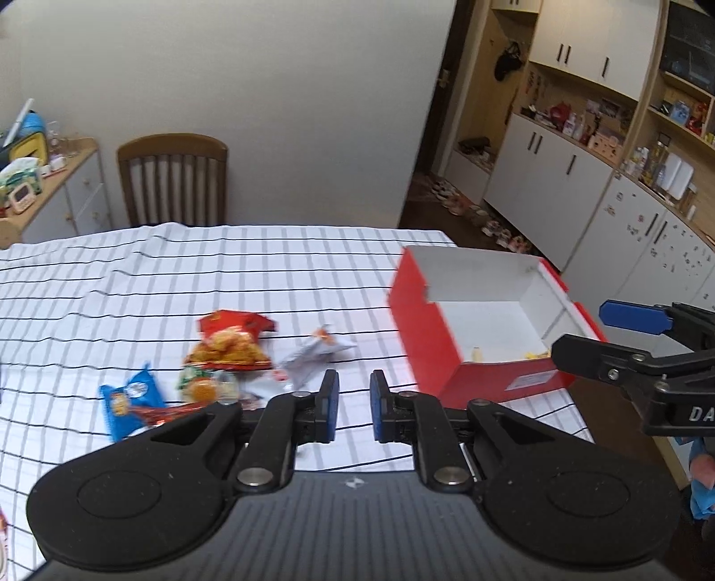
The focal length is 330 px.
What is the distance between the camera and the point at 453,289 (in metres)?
0.538

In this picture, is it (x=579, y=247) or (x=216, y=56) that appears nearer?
(x=216, y=56)

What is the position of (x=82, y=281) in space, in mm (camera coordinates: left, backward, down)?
(464, -433, -28)

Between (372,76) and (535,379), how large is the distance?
1.148m

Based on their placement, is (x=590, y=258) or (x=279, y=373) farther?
(x=590, y=258)

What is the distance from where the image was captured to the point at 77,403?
290 mm

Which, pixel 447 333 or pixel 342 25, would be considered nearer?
pixel 447 333

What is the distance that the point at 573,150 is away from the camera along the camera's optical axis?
5.399 ft

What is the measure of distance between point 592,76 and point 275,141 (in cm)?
195.6

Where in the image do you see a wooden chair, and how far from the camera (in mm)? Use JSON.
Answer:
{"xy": [174, 178], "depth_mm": 1060}

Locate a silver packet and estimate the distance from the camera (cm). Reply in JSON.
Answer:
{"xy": [313, 353], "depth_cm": 38.4}

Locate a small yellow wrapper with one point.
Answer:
(534, 356)

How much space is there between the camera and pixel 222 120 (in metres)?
0.999

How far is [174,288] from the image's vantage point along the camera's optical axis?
0.468m

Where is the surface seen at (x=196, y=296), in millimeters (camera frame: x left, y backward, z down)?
(238, -467, -2)

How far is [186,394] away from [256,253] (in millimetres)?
305

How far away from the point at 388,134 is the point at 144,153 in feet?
3.084

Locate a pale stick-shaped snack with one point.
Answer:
(477, 355)

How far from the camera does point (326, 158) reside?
123.4cm

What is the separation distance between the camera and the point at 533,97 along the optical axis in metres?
1.993

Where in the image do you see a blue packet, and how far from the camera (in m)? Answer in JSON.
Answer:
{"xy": [129, 402], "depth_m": 0.283}

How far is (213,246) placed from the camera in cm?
56.0
